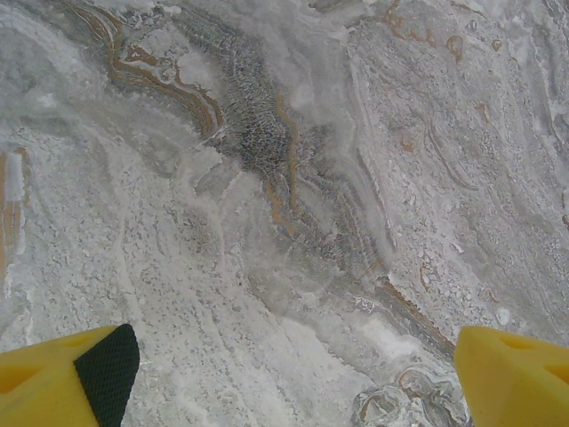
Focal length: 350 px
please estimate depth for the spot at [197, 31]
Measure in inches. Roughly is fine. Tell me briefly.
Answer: From the viewpoint of this photo, the spot at [197, 31] is 7 inches away.
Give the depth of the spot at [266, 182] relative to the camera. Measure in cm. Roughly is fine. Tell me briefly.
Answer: From where the picture was taken, the spot at [266, 182] is about 17 centimetres away.
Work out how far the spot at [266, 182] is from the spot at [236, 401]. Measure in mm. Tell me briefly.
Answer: The real-world distance between the spot at [266, 182] and the spot at [236, 401] is approximately 103 millimetres.
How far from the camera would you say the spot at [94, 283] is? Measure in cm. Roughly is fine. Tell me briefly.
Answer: The distance between the lens and the spot at [94, 283] is 15 centimetres.
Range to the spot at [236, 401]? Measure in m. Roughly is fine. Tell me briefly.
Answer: The spot at [236, 401] has a depth from the camera of 0.16 metres.
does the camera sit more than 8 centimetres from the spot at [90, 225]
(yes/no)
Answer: yes
